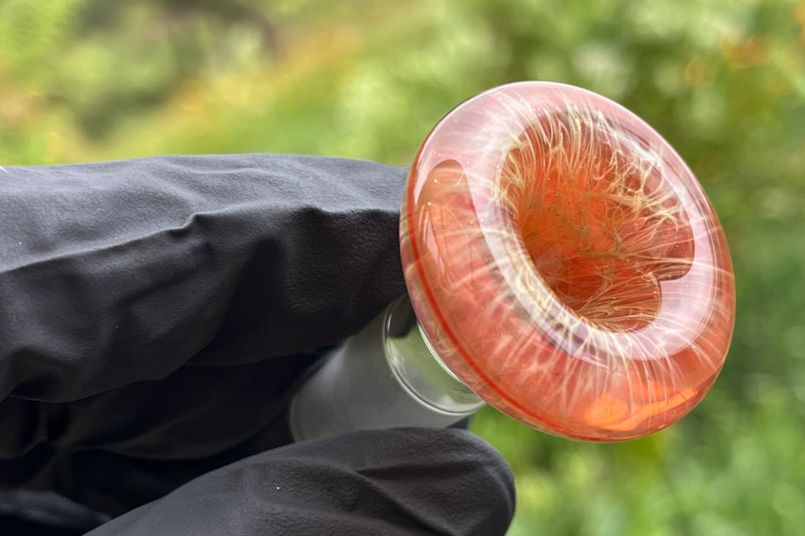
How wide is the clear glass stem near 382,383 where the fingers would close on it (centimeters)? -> It measures about 1.3cm.
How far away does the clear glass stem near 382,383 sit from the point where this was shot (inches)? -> The depth is 4.8in.
